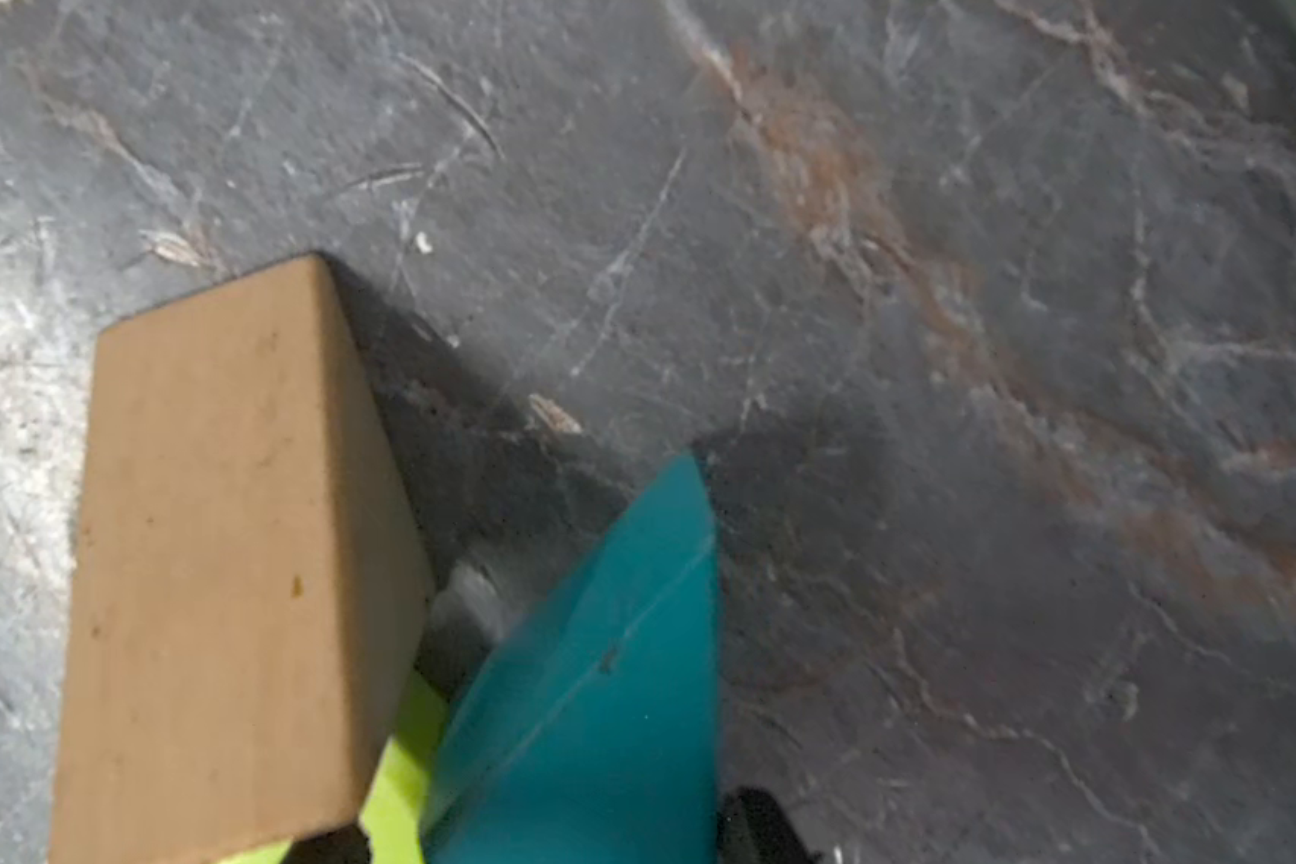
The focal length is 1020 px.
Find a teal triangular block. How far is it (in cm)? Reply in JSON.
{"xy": [575, 797], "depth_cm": 9.1}
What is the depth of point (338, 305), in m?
0.114
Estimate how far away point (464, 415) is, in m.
0.118
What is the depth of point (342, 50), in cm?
11.5
